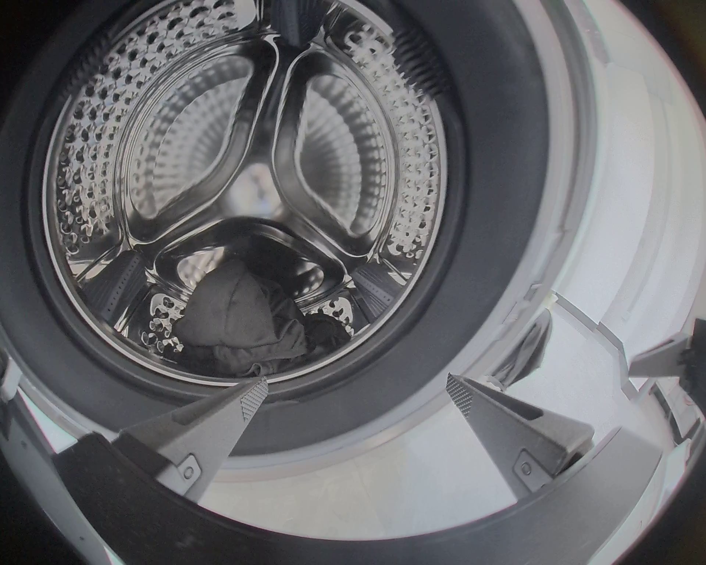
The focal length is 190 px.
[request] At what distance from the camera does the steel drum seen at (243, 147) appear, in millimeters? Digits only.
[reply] 208
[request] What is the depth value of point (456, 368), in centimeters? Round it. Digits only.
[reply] 12
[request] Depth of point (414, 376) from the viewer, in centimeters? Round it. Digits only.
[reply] 13
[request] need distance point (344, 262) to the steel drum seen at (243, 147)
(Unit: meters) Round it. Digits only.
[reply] 0.27
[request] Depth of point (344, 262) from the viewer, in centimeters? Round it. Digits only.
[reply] 40
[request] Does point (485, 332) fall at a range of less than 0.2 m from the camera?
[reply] yes
